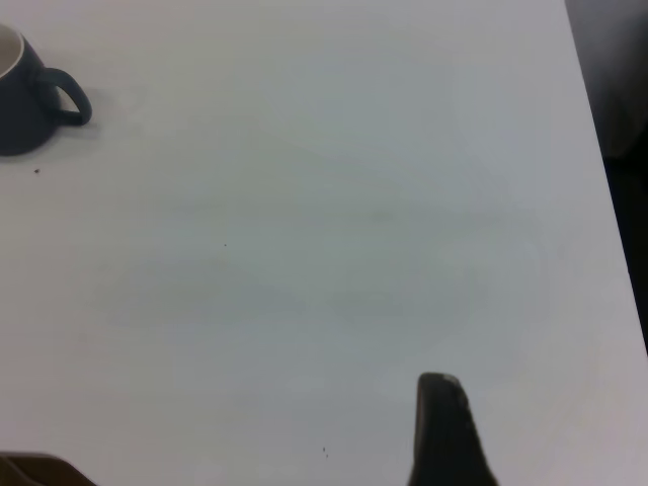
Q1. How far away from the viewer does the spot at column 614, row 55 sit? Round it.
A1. 101 cm.

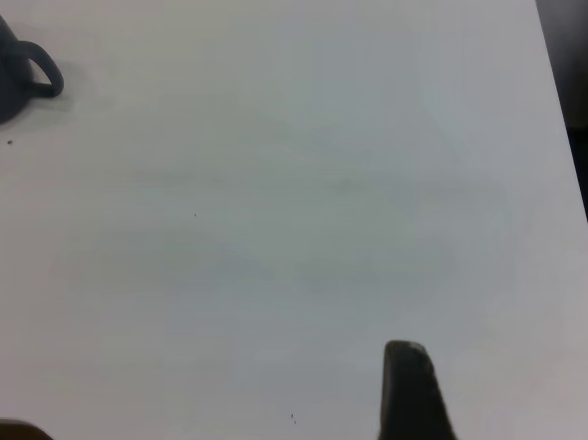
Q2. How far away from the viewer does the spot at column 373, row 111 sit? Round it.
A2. 59 cm.

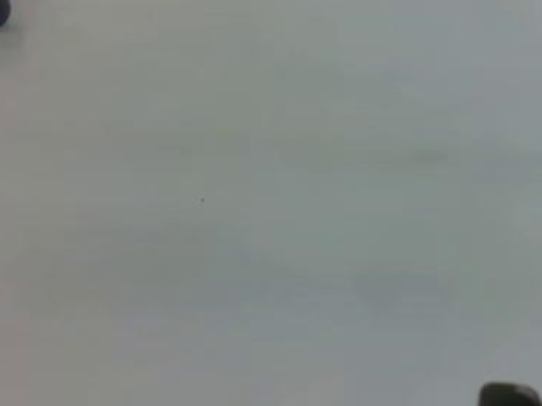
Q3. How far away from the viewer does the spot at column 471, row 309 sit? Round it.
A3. 49 cm.

